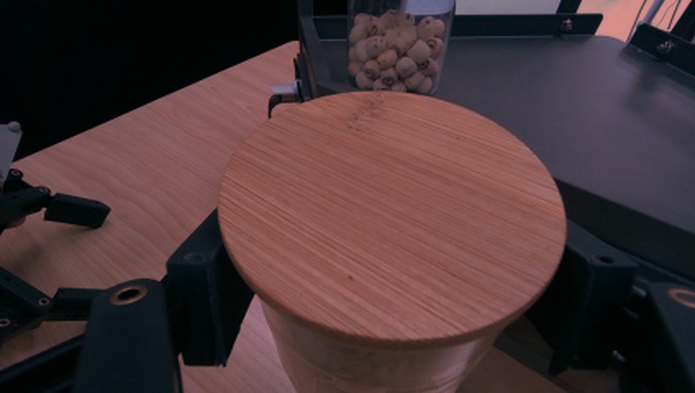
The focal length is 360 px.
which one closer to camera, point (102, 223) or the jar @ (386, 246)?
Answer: the jar @ (386, 246)
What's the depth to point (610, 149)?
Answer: 7.8 in
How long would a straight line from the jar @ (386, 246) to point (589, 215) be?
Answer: 5.2 in
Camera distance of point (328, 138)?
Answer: 2.7 in
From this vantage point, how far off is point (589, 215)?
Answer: 5.7 in
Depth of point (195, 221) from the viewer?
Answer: 12.5 in
